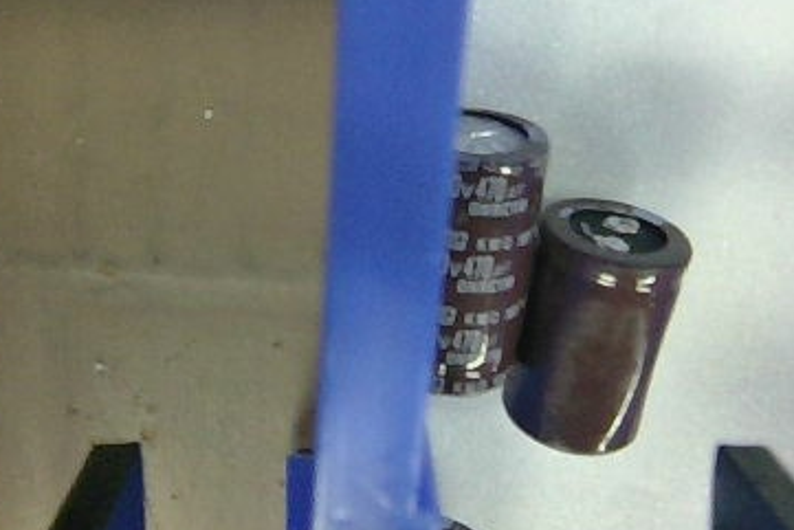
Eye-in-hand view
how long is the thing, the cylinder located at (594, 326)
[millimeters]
I'd guess 57 mm.
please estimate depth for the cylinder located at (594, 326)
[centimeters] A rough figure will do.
Its depth is about 22 cm.
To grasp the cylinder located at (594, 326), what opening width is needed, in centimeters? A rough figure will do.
Somewhere near 3 cm.
